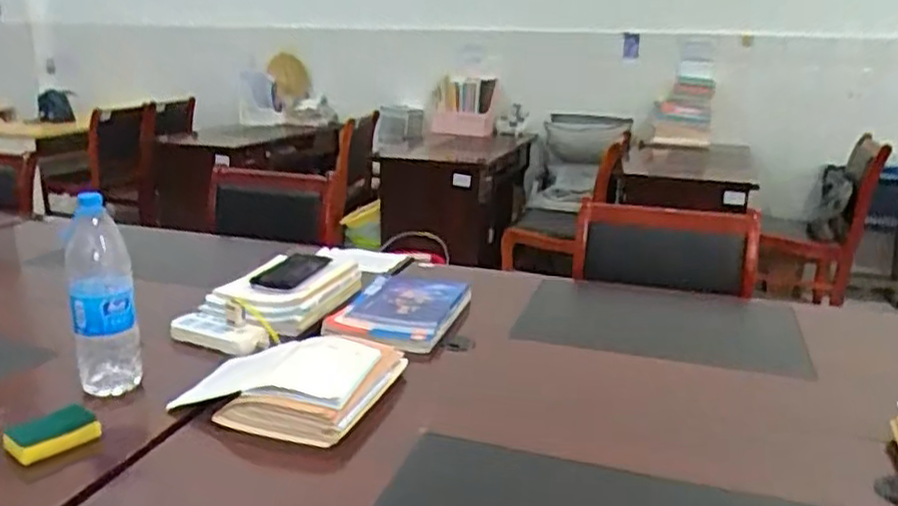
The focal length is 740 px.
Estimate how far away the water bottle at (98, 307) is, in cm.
115.2
